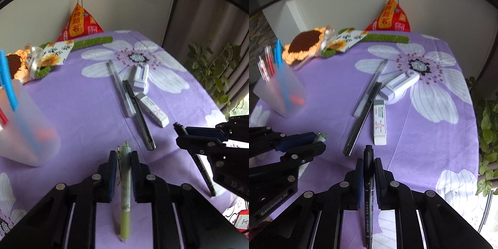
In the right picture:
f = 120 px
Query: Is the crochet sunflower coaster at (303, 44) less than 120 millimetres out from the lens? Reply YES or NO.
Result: NO
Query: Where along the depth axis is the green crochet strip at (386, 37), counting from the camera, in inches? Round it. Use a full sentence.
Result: The green crochet strip at (386, 37) appears at a camera distance of 10 inches.
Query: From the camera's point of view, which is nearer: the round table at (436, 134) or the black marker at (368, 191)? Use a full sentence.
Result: In the depth comparison of the round table at (436, 134) and the black marker at (368, 191), the closer one is the black marker.
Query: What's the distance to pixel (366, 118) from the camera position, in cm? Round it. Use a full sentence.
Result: Pixel (366, 118) sits 17 centimetres from the camera.
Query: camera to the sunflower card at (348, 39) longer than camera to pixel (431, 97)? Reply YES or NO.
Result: YES
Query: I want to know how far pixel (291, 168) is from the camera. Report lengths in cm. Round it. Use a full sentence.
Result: Pixel (291, 168) lies at roughly 8 centimetres from the camera.
